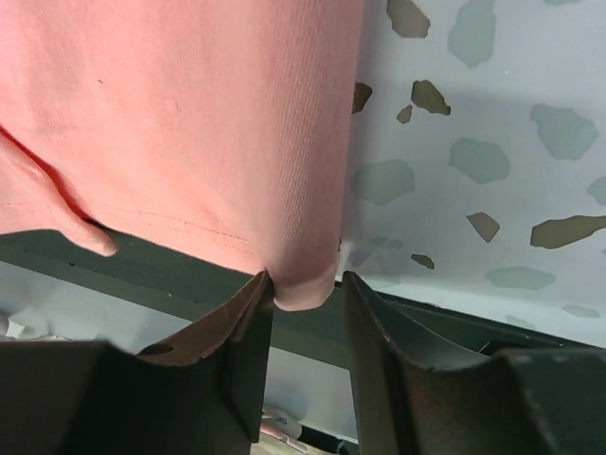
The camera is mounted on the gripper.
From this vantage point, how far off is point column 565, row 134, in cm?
7.6 cm
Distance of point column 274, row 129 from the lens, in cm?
8.4 cm
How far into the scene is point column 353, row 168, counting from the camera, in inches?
4.1 in
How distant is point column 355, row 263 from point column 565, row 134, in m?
0.085 m
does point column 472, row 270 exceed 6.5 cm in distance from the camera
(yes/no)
Yes
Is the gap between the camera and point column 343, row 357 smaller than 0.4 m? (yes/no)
Yes
